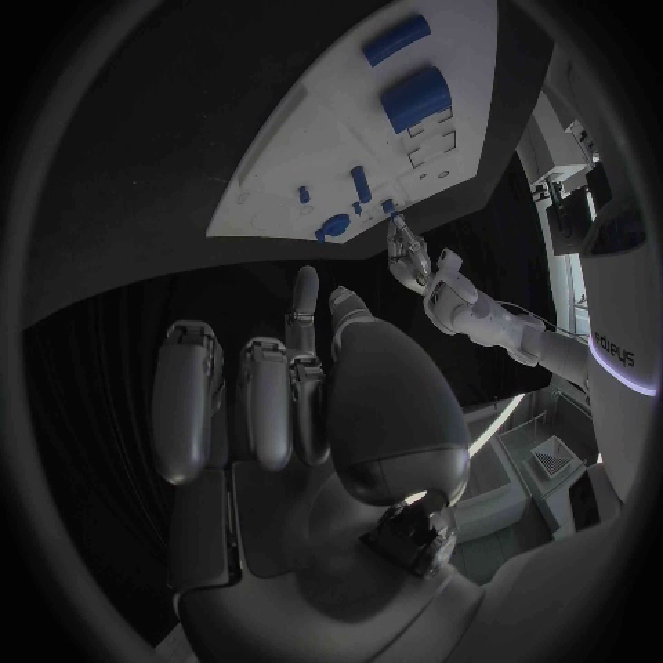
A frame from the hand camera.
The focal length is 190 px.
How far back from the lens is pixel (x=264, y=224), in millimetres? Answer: 278 millimetres.
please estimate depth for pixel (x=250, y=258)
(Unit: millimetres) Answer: 397 millimetres.
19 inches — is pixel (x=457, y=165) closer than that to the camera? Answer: Yes.
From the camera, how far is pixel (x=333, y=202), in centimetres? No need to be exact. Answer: 29 centimetres.
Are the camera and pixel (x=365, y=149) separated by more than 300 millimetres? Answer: No.
